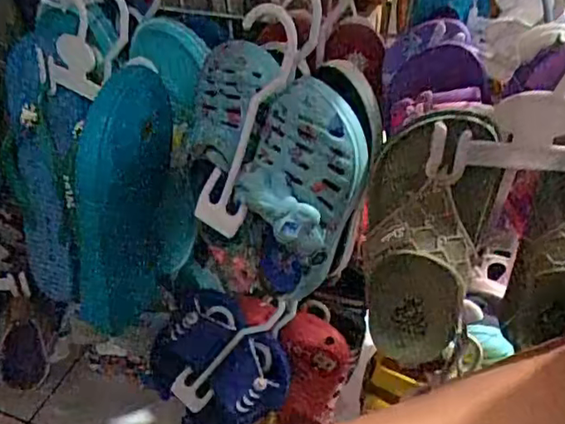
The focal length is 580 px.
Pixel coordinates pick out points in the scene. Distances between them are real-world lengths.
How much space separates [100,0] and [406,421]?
38.7 cm

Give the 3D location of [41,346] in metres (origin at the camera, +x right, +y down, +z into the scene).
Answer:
(-0.293, 0.163, 0.701)

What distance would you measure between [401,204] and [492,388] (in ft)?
0.40

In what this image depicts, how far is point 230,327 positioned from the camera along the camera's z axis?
1.997ft

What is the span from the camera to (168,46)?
0.48 meters

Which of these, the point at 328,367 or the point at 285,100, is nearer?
the point at 285,100

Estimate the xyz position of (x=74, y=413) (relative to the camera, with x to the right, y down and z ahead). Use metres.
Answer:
(-0.348, 0.337, 0.966)

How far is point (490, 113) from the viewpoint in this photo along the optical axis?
33.6 centimetres

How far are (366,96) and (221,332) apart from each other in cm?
29.7

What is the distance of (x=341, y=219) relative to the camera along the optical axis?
0.40m

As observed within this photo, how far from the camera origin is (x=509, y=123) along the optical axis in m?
0.33

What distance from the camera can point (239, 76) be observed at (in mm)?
404

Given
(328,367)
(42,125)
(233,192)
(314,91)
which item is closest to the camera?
(314,91)

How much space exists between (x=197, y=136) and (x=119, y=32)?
0.15 metres

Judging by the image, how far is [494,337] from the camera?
0.60 metres

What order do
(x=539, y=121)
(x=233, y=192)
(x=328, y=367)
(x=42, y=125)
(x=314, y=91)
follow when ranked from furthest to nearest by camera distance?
1. (x=328, y=367)
2. (x=42, y=125)
3. (x=233, y=192)
4. (x=314, y=91)
5. (x=539, y=121)

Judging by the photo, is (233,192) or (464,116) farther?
(233,192)

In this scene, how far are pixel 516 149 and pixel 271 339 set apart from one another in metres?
0.34

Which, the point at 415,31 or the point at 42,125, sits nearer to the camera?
the point at 415,31

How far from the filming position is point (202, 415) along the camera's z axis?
610 mm

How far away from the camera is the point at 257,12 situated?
36.0cm

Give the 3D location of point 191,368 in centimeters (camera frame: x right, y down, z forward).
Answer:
(-9.6, 16.6, 61.5)

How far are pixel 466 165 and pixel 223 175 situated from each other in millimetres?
175
